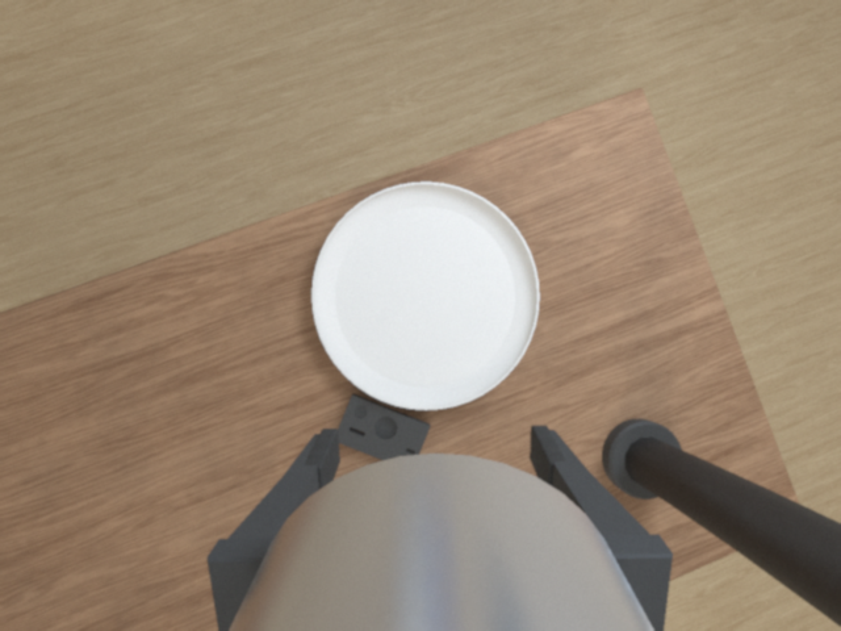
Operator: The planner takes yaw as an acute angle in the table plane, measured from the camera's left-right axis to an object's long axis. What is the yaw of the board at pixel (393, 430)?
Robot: 22°
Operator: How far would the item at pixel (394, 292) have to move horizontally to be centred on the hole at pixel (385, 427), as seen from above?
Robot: 0.157 m
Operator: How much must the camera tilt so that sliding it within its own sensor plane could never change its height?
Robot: 4°
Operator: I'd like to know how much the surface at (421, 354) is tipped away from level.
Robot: 0°
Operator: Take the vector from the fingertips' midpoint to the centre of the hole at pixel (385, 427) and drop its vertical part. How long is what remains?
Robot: 0.079 m
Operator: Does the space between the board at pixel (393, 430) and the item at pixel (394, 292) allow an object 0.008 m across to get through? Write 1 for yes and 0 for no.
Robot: 1
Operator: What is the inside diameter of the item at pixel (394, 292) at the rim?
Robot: 0.251 m
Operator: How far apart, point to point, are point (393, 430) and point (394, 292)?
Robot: 0.159 m
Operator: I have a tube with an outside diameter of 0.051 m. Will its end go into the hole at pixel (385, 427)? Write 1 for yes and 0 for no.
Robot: 0
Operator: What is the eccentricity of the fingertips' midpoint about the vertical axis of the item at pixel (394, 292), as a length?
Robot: 0.078 m
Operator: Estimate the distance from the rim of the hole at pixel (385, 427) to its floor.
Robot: 0.007 m
